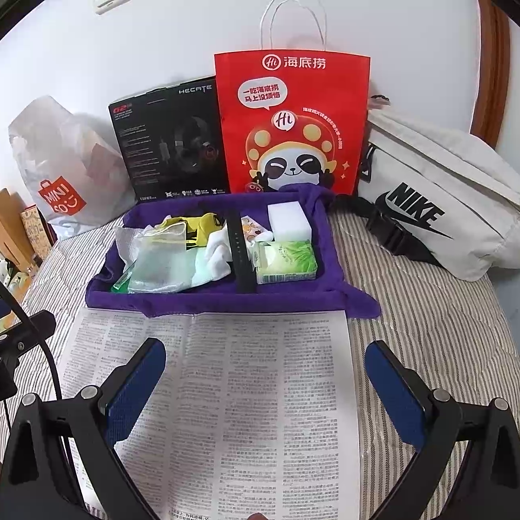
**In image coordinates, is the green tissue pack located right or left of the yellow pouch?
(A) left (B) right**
B

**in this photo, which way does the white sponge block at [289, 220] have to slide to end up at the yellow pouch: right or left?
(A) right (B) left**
B

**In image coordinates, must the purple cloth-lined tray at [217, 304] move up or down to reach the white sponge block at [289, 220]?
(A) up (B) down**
A

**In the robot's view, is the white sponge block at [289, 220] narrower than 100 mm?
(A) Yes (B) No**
A

